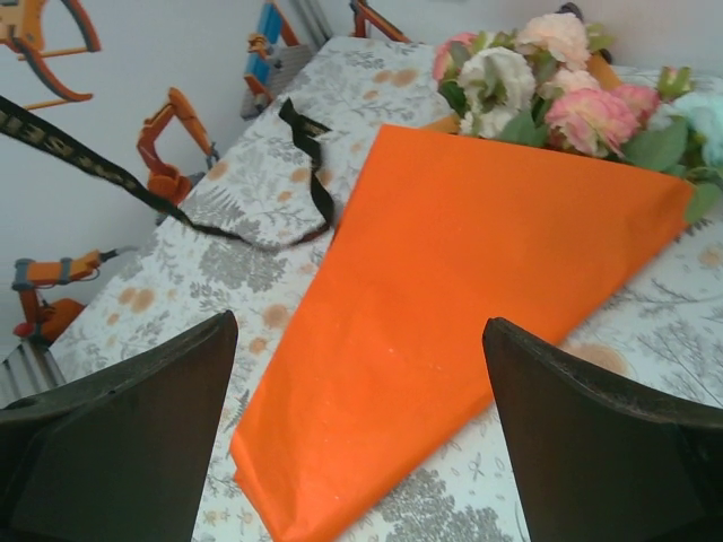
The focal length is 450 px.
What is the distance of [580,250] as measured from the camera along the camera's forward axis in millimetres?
368

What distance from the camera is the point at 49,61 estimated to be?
58.7cm

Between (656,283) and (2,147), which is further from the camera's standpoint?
(2,147)

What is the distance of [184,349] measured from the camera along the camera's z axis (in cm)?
10.9

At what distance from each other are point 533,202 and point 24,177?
26.45 inches

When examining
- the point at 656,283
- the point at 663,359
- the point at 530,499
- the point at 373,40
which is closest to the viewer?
the point at 530,499

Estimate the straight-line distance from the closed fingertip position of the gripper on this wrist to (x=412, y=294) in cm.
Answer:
25.5

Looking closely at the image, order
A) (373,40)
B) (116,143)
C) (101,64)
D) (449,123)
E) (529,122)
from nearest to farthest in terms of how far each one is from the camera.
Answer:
(529,122) < (449,123) < (101,64) < (116,143) < (373,40)

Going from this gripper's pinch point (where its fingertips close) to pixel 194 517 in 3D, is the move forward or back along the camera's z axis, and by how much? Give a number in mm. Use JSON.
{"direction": "back", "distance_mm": 34}

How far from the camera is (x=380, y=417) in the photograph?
366mm

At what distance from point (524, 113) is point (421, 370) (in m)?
0.271

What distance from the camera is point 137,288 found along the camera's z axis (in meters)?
0.652

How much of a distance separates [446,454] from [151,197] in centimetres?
61.8

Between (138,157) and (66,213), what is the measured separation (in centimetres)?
13.8

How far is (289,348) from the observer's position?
0.406 meters

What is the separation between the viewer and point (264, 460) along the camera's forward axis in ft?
1.217

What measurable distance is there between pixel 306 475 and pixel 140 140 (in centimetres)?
59.6

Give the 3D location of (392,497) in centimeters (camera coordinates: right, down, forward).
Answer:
(2.4, 18.7, 36.2)

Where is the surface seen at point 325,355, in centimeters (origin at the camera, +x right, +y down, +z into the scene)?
(-3.4, 7.7, 39.7)

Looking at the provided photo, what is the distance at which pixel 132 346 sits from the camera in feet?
1.942

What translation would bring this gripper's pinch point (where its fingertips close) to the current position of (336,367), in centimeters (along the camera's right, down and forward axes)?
(-2.3, 6.8, 24.2)

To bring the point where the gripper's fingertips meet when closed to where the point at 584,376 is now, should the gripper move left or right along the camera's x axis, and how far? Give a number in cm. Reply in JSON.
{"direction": "right", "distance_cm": 4.8}

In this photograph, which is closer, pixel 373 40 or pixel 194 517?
pixel 194 517

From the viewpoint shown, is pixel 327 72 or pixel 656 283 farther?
pixel 327 72

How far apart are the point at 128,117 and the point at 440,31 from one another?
49.1 centimetres

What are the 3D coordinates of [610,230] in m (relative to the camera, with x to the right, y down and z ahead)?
(0.204, -0.032, 0.364)

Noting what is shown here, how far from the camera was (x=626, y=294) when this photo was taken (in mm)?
369
